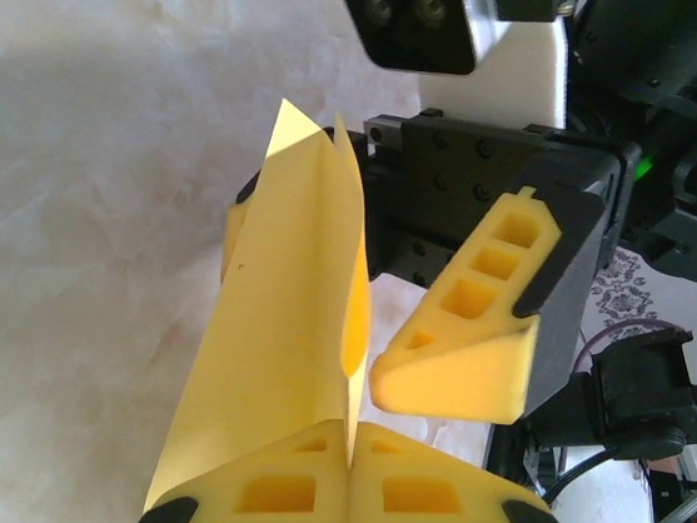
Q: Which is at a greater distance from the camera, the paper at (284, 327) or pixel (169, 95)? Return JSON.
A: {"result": "pixel (169, 95)"}
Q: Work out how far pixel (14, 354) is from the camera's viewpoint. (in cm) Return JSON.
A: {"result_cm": 14.5}
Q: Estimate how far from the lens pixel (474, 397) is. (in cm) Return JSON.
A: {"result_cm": 11.4}
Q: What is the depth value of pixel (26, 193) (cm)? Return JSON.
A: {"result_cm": 16.0}
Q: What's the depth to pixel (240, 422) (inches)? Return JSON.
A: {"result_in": 4.2}
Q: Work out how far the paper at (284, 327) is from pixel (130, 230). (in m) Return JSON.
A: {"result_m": 0.105}
